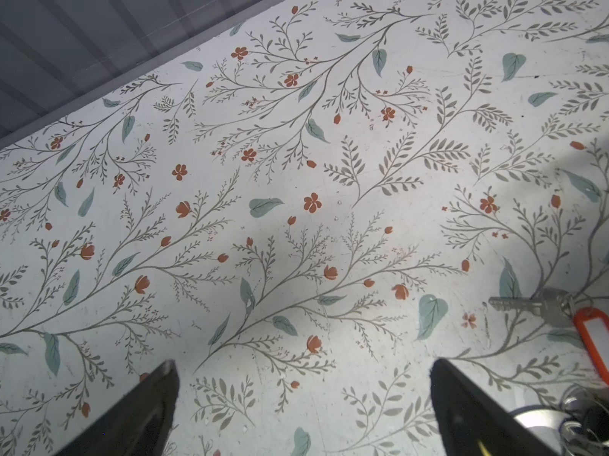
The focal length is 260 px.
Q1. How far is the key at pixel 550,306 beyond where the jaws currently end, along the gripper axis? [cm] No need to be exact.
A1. That'd be 7 cm.

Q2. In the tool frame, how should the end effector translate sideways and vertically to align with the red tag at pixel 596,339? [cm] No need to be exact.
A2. It's 20 cm right and 5 cm down.

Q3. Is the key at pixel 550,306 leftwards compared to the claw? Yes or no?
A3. no

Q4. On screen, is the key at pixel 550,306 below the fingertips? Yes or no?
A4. No.

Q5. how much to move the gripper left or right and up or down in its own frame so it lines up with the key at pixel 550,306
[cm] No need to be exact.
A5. It's 17 cm right and 4 cm down in the gripper's frame.

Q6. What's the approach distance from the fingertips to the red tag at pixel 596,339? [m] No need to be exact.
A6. 0.06 m ahead.

